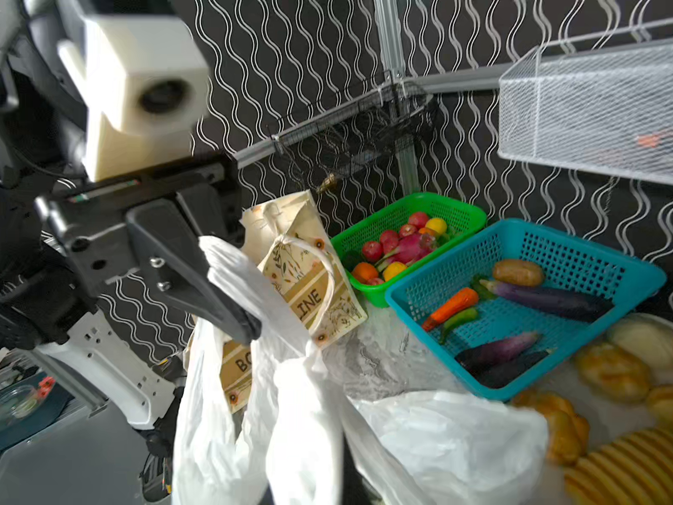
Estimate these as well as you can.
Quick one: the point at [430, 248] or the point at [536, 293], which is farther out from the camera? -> The point at [430, 248] is more distant.
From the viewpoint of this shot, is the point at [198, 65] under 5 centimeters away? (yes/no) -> No.
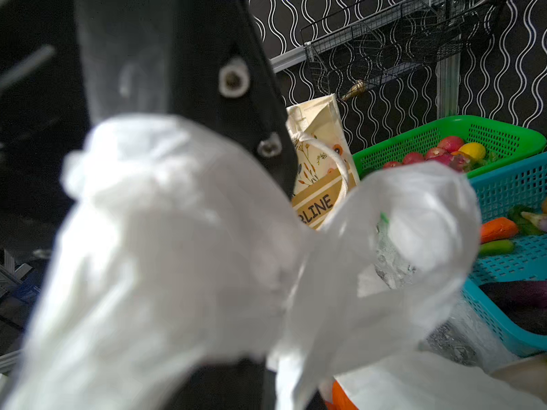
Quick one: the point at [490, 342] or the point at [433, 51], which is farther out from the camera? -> The point at [433, 51] is more distant.
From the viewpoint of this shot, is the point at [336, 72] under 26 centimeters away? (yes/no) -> No.
